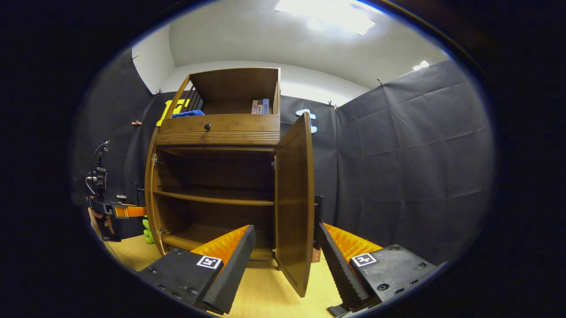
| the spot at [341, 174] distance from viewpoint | 46.2 inches |
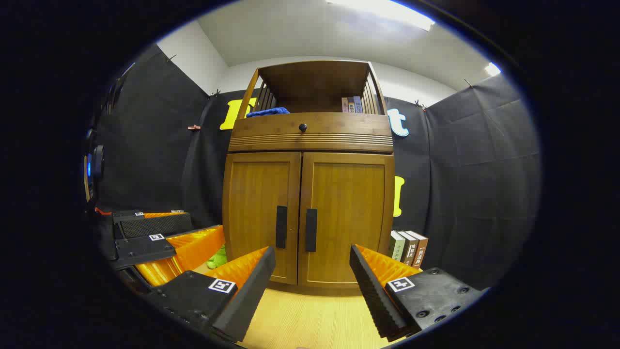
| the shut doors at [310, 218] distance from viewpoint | 16.5 inches |
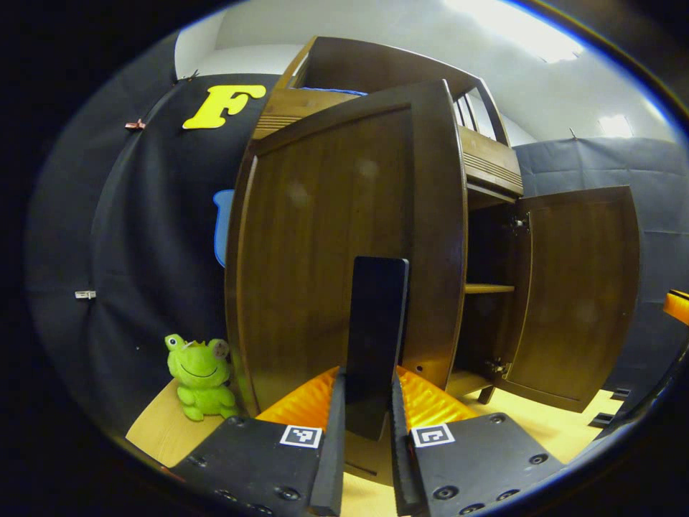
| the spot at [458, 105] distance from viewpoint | 23.7 inches |
